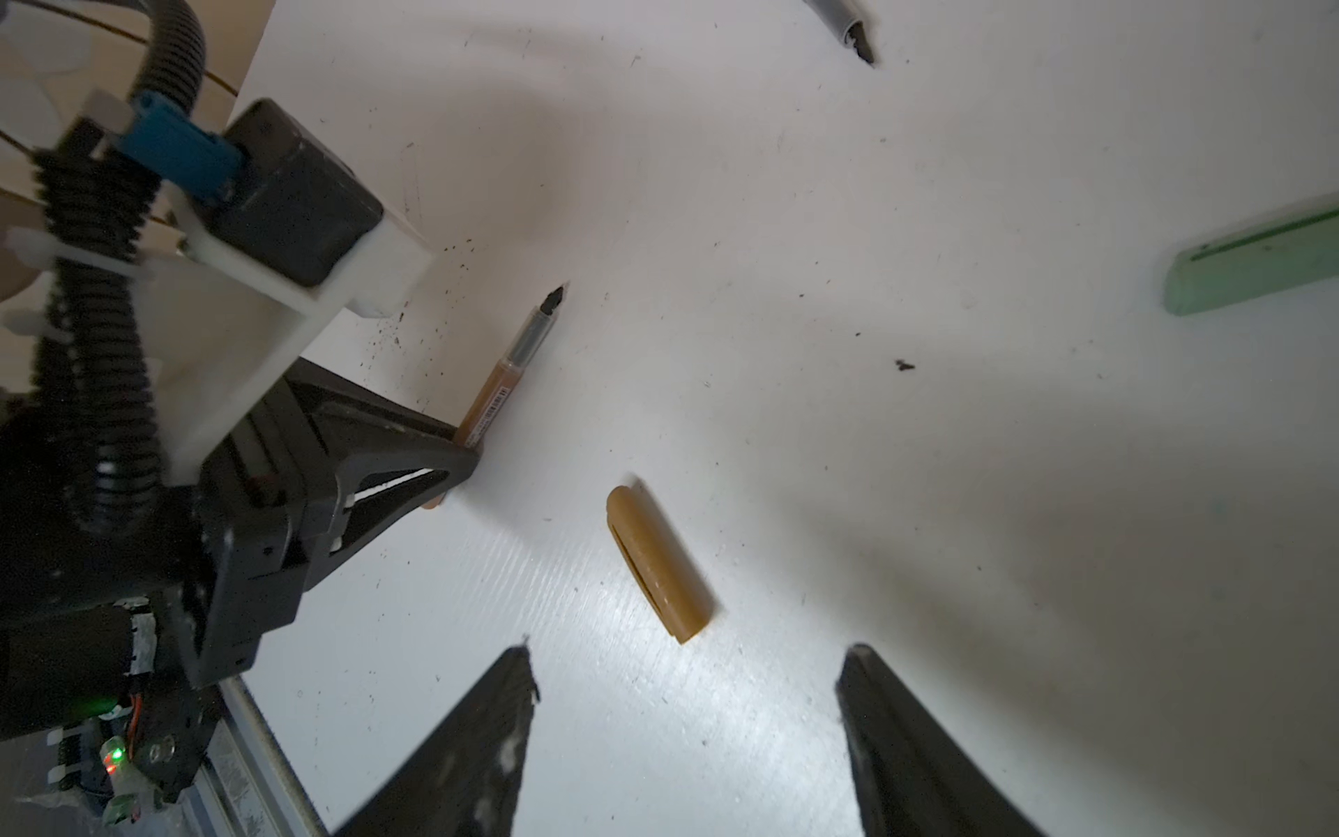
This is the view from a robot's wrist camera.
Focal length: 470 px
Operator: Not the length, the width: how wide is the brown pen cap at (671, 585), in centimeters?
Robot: 2.0 centimeters.
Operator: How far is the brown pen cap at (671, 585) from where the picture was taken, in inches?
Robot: 6.7 inches.
